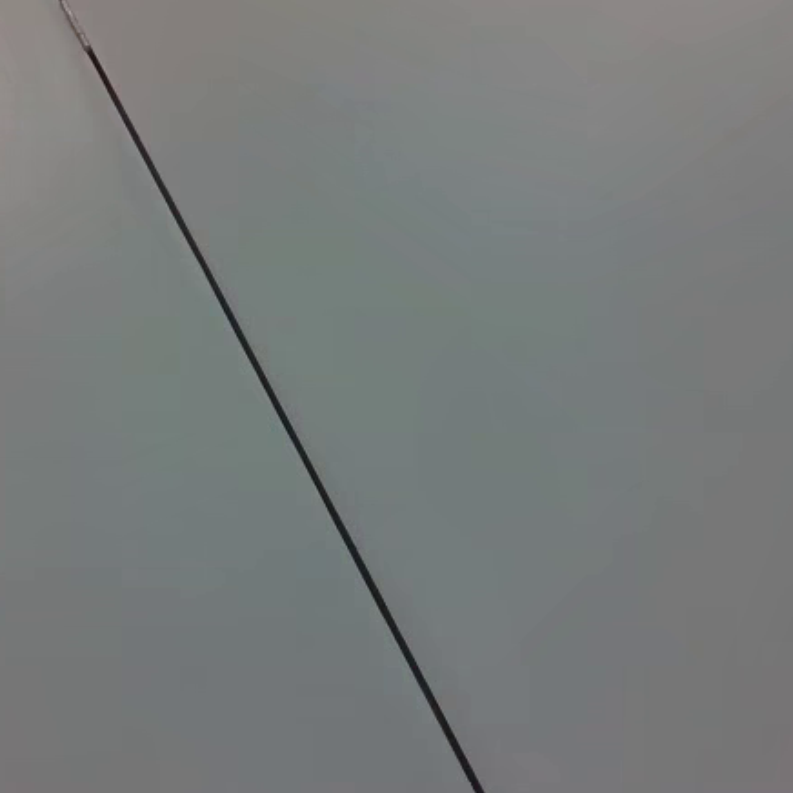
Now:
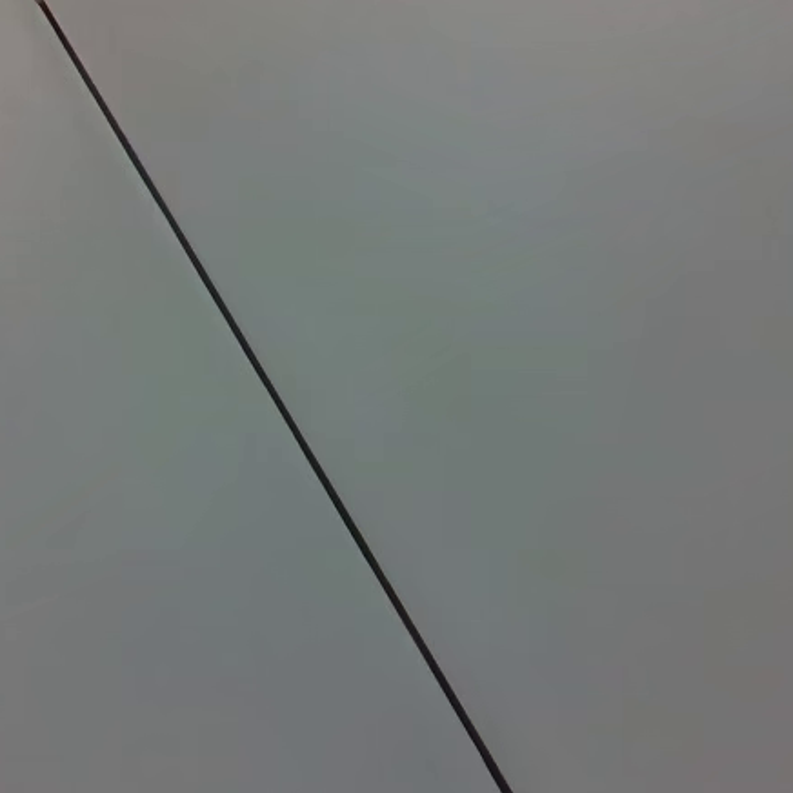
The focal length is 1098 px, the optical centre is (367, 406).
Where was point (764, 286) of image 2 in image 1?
[784, 361]
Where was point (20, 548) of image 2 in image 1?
[54, 594]
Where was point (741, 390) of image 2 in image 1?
[757, 465]
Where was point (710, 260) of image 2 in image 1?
[731, 333]
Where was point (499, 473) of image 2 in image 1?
[516, 539]
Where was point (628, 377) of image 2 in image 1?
[646, 448]
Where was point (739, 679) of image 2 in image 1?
[744, 756]
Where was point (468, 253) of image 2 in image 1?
[493, 317]
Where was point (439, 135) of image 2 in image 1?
[469, 198]
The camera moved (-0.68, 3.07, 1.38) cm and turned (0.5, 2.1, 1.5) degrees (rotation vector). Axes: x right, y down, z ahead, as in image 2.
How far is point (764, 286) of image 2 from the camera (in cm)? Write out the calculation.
Match in image 1: (784, 361)
Lens distortion: small
Without the rotation = (784, 361) rotated by (-0.5, -2.1, -1.5) degrees = (737, 361)
Disparity in y = 361 - 286 = 75 px
Pixels from centre = 361 - 406 = -45 px
Depth = (focal length × move down - pixels from centre × move ahead) / disparity = (1098 × 3.07 - (-45) × 1.38) / 75 = (3370.86 - (-62.1)) / 75 = 3432.96 / 75 = 45.8 cm
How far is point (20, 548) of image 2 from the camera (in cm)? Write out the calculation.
Match in image 1: (54, 594)
Lens distortion: small
Without the rotation = (54, 594) rotated by (-0.5, -2.1, -1.5) degrees = (15, 615)
Disparity in y = 615 - 548 = 67 px
Pixels from centre = 615 - 406 = 209 px
Depth = (focal length × move down - pixels from centre × move ahead) / disparity = (1098 × 3.07 - 209 × 1.38) / 67 = (3370.86 - 288.42) / 67 = 3082.44 / 67 = 46.0 cm
